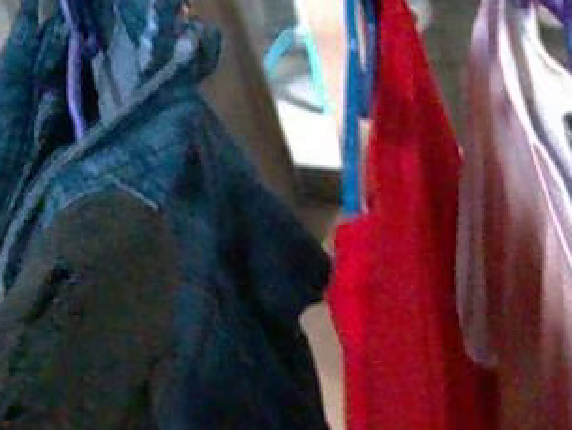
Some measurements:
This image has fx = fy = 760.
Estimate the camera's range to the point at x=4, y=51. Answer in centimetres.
44.1

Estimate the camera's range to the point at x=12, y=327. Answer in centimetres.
7.3

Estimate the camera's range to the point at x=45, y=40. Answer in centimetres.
43.6

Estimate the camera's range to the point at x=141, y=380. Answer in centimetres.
8.6

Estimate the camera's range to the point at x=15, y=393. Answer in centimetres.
6.7

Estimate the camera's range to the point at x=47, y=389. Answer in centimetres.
6.9

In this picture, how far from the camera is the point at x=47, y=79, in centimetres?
44.7

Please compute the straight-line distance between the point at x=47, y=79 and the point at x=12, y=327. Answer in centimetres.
40.2

